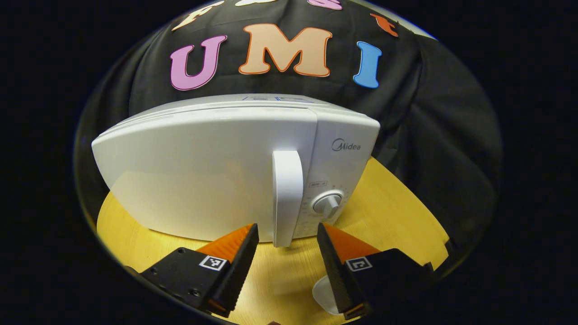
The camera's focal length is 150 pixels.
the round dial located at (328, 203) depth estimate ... 0.16 metres
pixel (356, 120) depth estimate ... 0.11 metres
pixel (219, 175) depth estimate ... 0.12 metres
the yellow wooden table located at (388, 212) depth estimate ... 0.29 metres
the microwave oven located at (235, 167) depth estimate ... 0.12 metres
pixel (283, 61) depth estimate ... 0.42 metres
